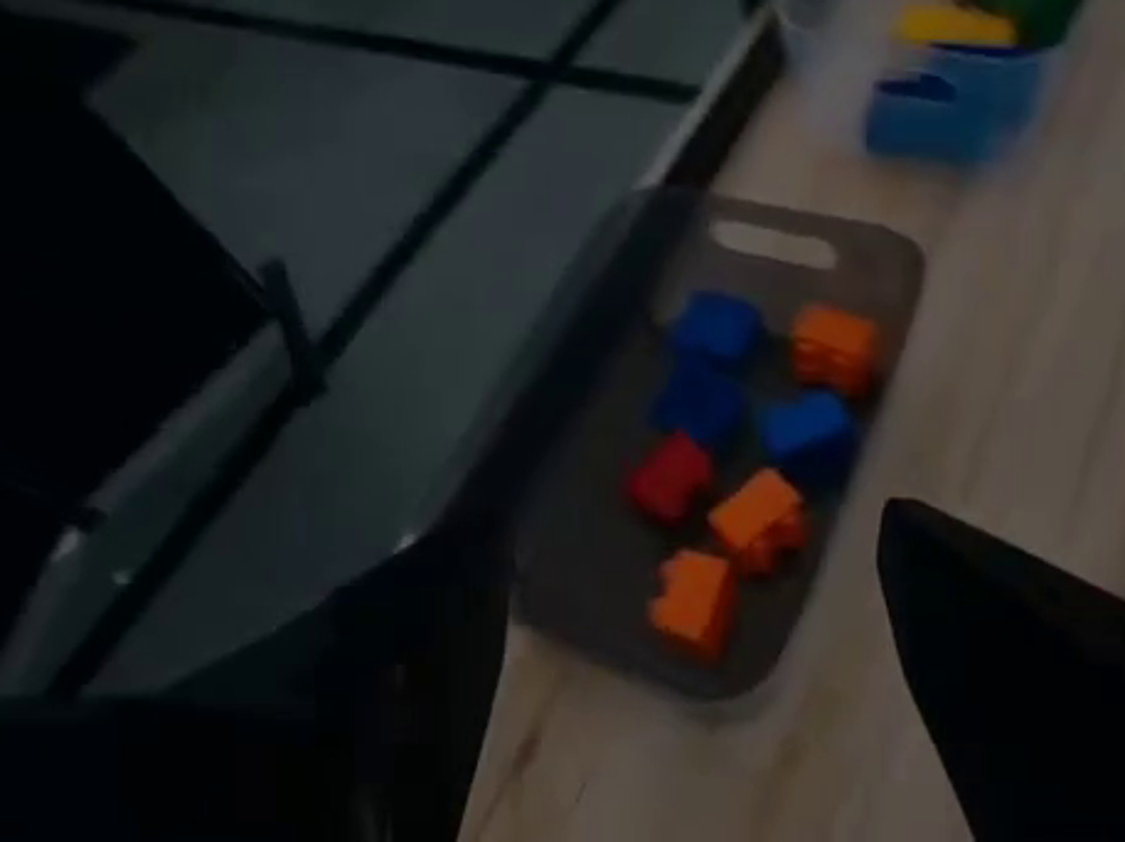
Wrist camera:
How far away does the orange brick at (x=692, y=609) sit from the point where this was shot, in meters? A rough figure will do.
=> 0.30 m
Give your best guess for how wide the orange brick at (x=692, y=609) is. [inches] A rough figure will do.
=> 1 in
